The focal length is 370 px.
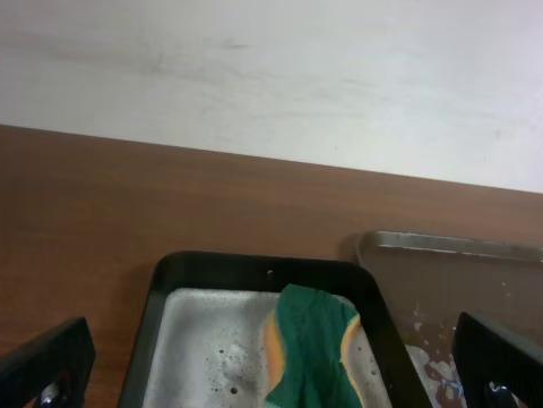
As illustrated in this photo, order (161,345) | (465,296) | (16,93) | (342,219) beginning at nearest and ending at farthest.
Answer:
(161,345), (465,296), (342,219), (16,93)

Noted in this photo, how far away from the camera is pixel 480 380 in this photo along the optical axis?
84 millimetres

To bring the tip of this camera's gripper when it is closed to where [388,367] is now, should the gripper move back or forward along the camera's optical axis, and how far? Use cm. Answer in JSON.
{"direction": "forward", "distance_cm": 18.4}

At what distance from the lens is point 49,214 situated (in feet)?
1.327

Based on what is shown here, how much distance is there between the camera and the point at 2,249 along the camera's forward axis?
1.139 ft

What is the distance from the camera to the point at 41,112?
584mm

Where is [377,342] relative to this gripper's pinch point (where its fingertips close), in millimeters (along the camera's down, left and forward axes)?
(80, -87, 205)

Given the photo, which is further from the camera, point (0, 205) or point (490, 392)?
point (0, 205)

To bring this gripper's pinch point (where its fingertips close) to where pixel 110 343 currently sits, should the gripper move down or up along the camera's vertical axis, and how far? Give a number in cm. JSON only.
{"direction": "down", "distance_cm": 7.1}

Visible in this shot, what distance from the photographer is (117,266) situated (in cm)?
34.9

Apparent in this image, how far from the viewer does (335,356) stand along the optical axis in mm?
254

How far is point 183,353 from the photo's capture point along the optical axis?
0.896 ft

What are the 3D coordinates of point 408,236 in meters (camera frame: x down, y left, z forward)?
(0.039, -0.167, 0.443)

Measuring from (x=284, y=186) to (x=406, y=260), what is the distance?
203 millimetres

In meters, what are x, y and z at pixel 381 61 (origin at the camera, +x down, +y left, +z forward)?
(-0.215, -0.167, 0.552)

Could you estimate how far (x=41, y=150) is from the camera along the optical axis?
0.532m

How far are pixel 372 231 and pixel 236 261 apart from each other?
7.38 inches

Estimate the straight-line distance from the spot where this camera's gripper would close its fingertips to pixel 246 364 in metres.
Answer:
0.197

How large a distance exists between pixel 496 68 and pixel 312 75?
285mm

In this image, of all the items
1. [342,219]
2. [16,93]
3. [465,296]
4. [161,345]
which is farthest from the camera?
[16,93]

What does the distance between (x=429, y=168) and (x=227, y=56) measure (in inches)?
15.37

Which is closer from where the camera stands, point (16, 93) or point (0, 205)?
point (0, 205)

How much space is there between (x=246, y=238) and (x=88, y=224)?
0.170m

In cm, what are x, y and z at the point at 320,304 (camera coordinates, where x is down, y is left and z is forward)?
(8.0, -4.0, 29.4)

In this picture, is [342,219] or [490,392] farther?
[342,219]

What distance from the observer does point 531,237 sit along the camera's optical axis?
0.512 m

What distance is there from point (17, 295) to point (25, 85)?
401mm
